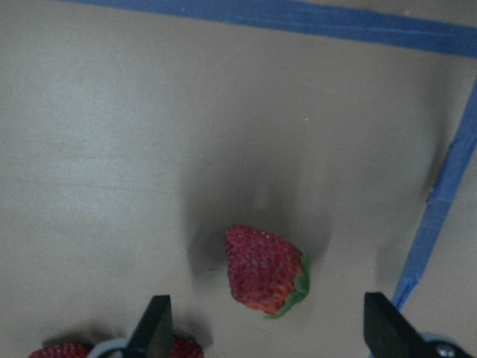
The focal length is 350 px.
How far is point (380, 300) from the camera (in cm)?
13.8
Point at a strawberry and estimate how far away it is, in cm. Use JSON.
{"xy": [269, 271], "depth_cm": 12.9}
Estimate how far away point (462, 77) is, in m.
0.13
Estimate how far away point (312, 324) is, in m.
0.17
